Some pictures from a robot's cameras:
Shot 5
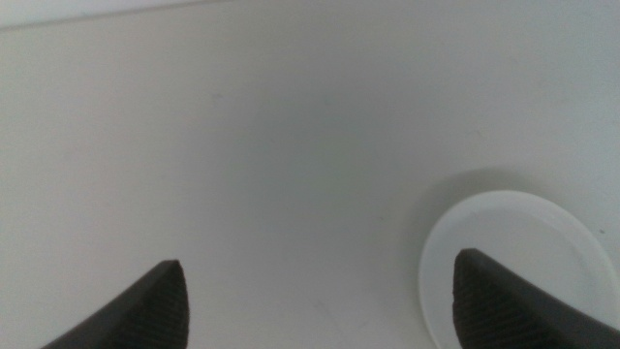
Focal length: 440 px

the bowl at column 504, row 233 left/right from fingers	Right by 0.187m
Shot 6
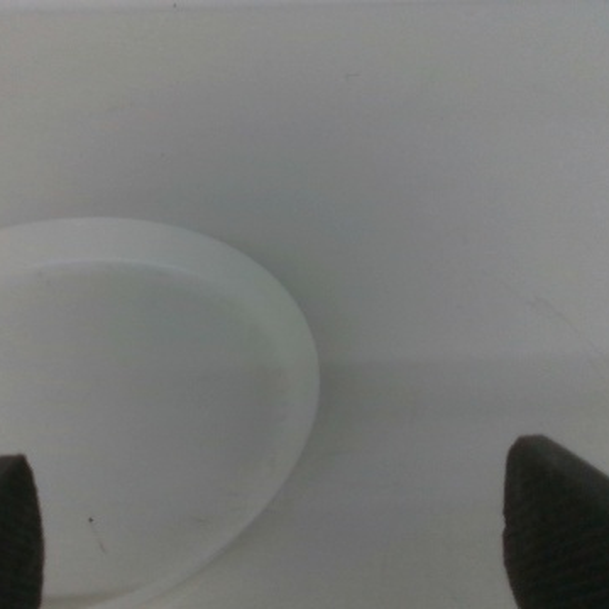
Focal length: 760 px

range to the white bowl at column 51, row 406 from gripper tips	0.183m
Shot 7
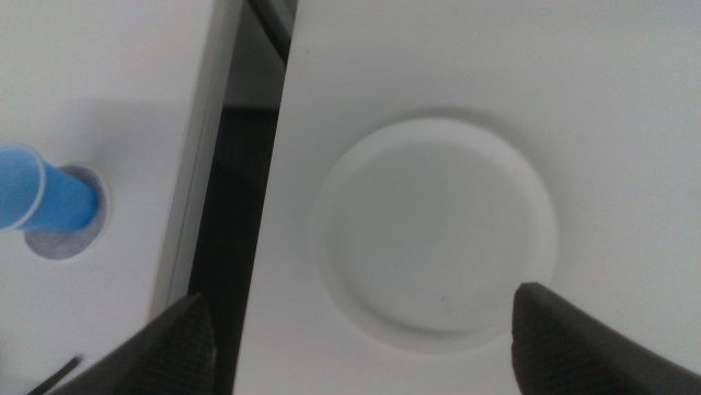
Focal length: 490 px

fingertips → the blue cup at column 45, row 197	0.360m
